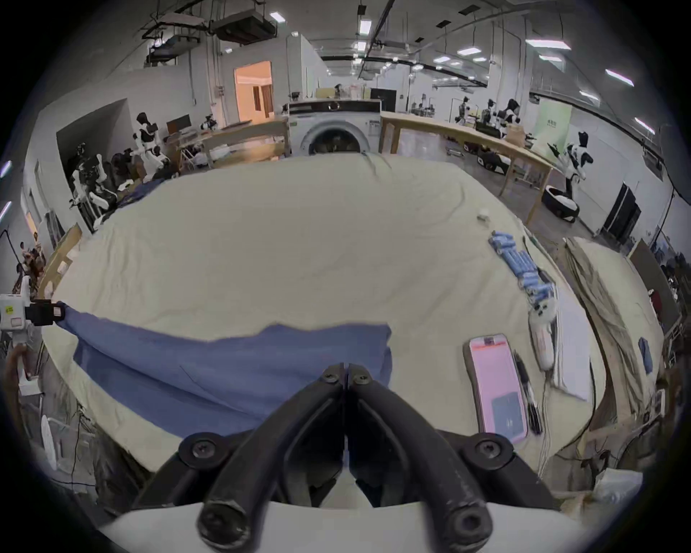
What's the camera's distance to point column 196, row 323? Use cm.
26.0
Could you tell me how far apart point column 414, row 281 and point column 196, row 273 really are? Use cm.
40.3
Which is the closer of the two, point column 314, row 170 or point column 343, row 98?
point column 314, row 170
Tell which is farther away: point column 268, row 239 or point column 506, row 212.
point column 506, row 212
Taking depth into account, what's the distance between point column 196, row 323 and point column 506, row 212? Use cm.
86.8
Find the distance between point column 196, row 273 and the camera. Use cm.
33.1
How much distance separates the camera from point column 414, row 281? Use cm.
32.4
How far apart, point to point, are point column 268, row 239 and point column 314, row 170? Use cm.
42.4
